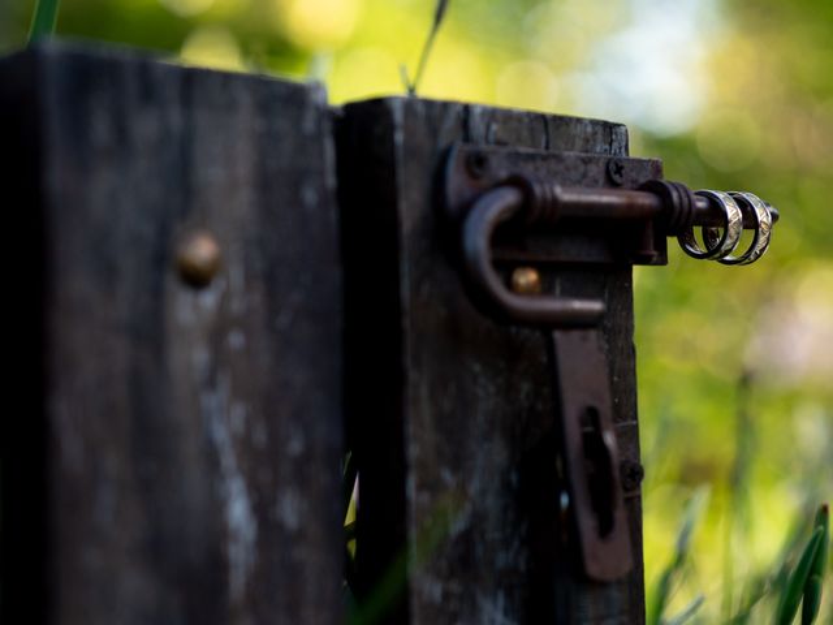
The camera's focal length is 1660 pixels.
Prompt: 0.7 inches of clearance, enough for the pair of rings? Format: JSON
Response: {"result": false}

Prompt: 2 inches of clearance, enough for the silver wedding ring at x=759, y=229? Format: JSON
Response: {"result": true}

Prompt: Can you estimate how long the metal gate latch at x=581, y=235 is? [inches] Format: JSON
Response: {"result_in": 4.8}

